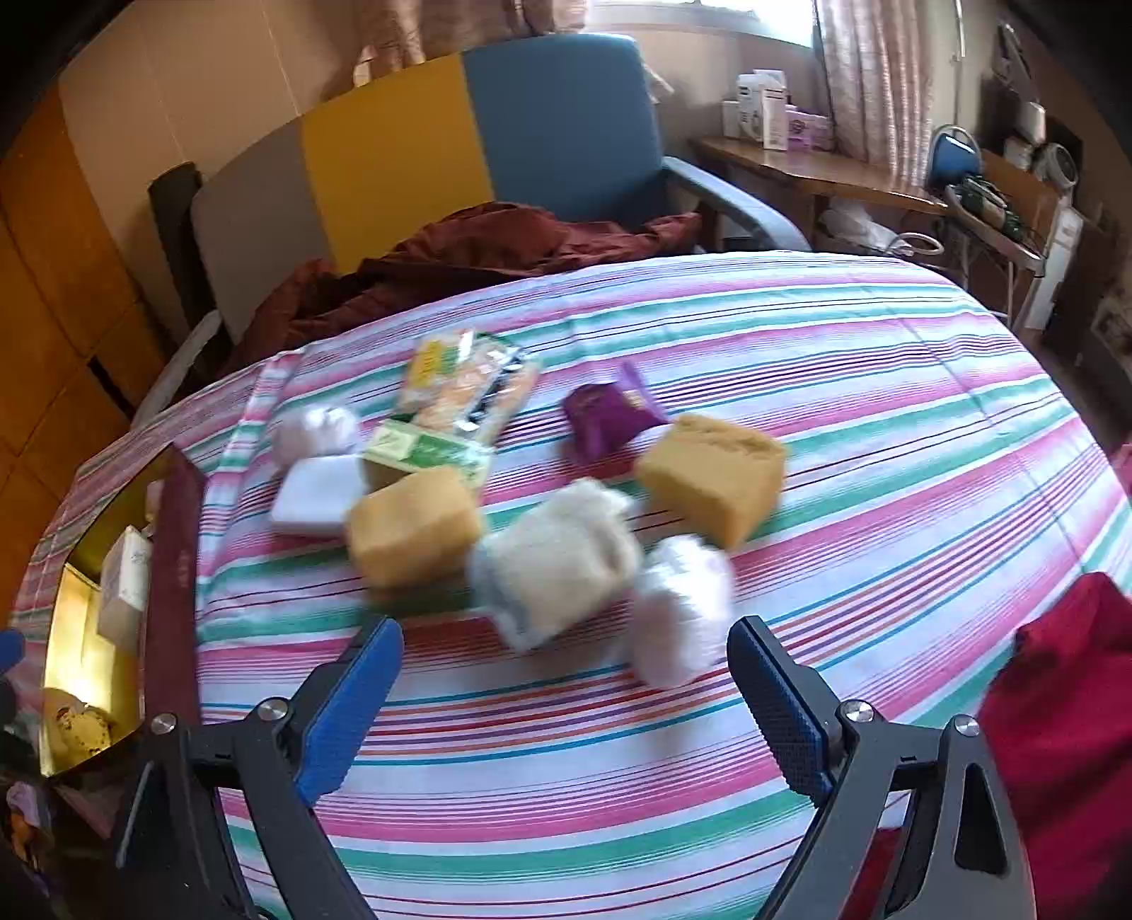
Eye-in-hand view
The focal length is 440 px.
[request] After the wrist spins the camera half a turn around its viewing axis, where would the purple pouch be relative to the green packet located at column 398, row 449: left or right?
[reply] left
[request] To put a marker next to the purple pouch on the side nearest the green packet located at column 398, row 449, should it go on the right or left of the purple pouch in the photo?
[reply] left
